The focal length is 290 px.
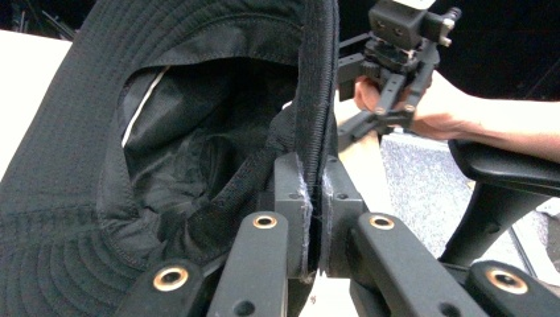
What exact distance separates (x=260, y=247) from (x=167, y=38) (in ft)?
0.69

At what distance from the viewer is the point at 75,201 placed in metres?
0.23

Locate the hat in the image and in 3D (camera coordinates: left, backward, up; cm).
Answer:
[198, 132], at (8.1, -28.5, 2.6)

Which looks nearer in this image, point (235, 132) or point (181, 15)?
point (181, 15)

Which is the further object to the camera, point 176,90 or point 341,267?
point 176,90

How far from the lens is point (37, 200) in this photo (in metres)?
0.23

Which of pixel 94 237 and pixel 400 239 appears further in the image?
pixel 94 237

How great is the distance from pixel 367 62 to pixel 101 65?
0.23 meters

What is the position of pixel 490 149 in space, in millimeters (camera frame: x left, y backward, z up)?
(-260, -352, 11)

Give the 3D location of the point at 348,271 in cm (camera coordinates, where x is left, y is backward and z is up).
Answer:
(-1.9, -8.0, -3.2)

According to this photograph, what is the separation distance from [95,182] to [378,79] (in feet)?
0.89

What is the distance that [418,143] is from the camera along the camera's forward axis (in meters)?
1.39

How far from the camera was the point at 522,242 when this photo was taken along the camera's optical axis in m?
1.15

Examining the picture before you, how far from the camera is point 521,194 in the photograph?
0.38m

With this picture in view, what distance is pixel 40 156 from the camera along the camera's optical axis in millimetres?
232

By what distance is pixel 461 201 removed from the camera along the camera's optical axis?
1.19 m

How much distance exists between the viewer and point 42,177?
0.757 feet
